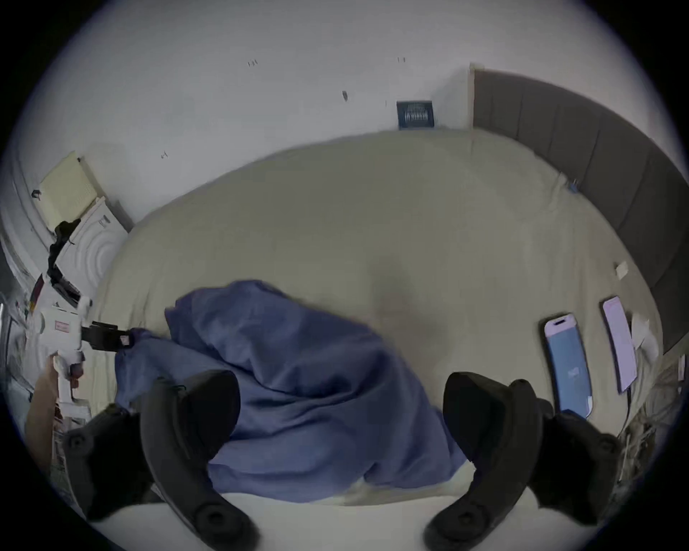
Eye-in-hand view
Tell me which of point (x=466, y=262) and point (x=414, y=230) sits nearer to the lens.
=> point (x=466, y=262)
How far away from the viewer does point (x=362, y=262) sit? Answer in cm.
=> 28.5 cm
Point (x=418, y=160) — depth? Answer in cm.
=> 46.1 cm
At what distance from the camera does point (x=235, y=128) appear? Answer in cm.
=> 69.5 cm
